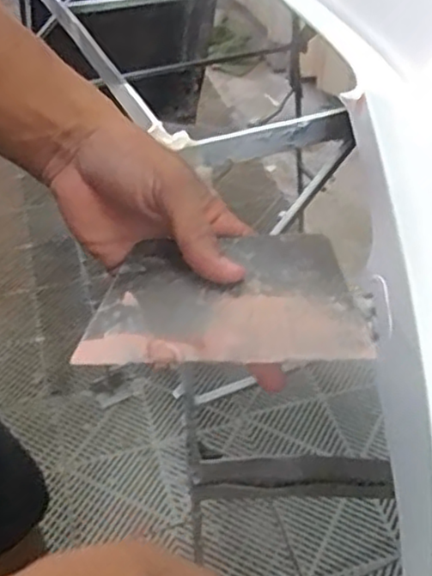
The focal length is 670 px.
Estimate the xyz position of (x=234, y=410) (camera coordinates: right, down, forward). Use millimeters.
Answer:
(42, 270, 1471)

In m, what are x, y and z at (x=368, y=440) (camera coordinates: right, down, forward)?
(0.332, 0.331, 1.444)

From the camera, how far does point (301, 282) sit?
358 mm

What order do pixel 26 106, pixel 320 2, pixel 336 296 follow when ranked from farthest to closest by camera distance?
pixel 320 2 → pixel 26 106 → pixel 336 296

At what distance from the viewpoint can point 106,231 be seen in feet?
1.311

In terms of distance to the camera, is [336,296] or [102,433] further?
[102,433]

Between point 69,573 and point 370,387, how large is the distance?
1251 millimetres

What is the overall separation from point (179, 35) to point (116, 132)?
4.443 feet

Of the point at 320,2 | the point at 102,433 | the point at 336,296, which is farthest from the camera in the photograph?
the point at 102,433

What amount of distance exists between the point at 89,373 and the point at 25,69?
48.68 inches

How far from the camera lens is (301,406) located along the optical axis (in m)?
1.496

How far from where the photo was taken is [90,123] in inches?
15.12

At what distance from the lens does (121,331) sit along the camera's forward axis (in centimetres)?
34.4

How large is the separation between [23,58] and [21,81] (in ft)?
0.046

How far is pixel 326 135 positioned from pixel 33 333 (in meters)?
1.316

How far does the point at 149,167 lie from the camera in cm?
36.3

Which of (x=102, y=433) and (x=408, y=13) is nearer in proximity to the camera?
(x=408, y=13)

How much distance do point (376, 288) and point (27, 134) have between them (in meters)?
0.226

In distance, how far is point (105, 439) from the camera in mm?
1442

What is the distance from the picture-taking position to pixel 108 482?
4.478 ft

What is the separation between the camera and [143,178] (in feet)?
1.193

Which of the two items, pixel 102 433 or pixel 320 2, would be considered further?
pixel 102 433

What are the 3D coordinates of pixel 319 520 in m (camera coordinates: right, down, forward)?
(0.185, 0.414, 1.190)
